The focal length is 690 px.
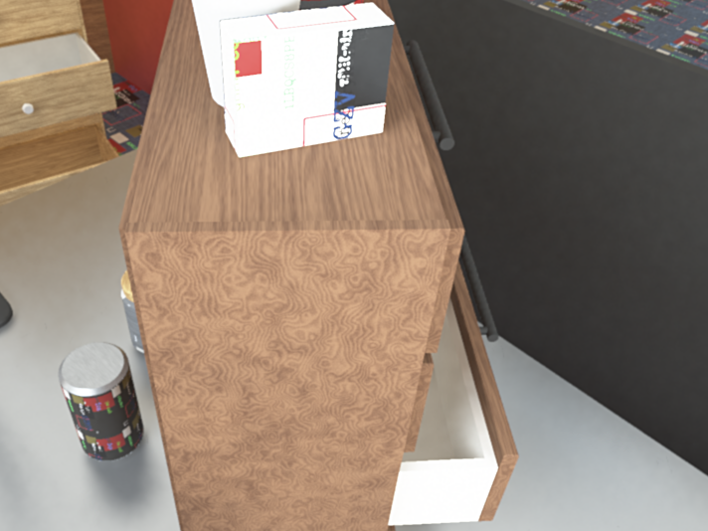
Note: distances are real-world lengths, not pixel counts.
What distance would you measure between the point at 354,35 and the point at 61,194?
83.0cm

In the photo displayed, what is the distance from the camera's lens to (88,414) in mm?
669

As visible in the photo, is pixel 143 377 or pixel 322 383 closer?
pixel 322 383

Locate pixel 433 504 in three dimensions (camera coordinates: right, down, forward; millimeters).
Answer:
(64, 192, 563)

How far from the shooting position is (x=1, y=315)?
85.5cm

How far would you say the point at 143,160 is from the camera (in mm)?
372

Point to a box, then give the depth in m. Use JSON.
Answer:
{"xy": [304, 77], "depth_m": 0.362}

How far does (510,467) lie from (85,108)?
5.988 feet

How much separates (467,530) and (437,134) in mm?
414

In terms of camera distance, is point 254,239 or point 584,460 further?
point 584,460

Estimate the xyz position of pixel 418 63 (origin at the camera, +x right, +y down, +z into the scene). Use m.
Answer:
(0.055, -0.175, 0.596)

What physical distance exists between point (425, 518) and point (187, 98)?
383 mm

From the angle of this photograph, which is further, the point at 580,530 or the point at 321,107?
the point at 580,530

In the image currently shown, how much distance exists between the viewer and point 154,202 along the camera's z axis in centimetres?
34.6

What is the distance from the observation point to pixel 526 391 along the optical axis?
0.840 metres

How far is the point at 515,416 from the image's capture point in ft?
2.664

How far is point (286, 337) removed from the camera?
1.277 feet

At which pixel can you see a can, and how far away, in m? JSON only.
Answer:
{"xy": [102, 400], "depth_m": 0.660}

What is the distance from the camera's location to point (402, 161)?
1.271 ft
